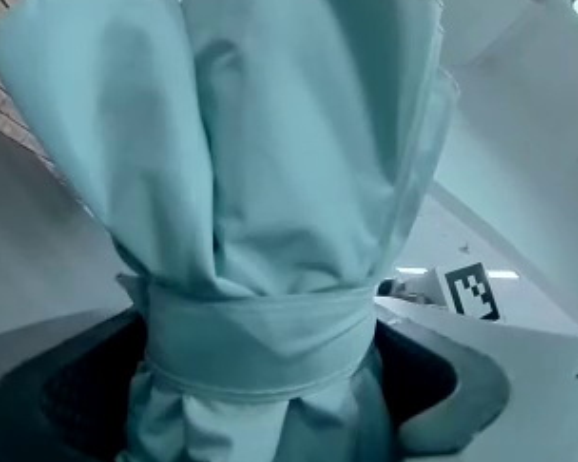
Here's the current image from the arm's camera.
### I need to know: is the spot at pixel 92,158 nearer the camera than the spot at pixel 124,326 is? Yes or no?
Yes.

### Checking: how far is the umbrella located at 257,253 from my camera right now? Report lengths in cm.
6.3

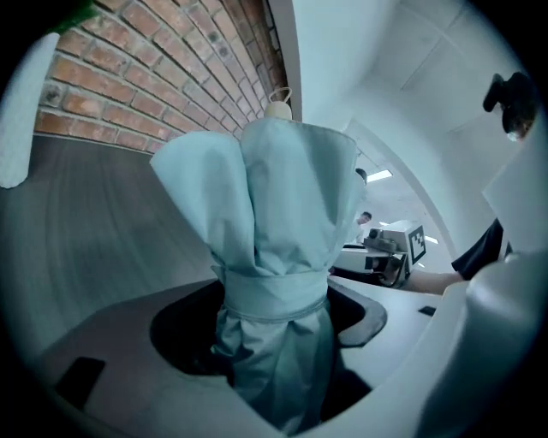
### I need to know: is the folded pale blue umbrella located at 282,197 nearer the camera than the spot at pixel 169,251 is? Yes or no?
Yes.

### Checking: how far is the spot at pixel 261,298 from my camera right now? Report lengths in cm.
7.0

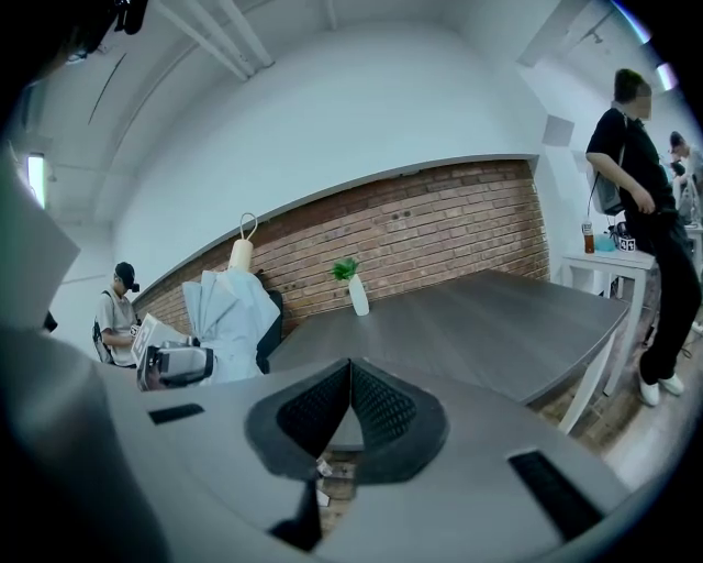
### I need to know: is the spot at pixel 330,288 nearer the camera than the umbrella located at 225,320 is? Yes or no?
No.

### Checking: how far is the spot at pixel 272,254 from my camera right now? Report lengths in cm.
105.5

